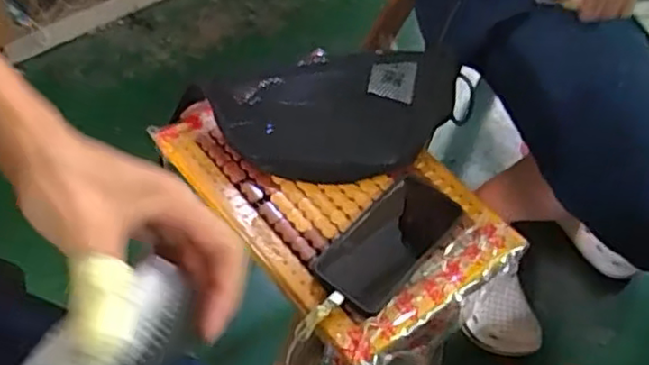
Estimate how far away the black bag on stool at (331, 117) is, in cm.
72.7
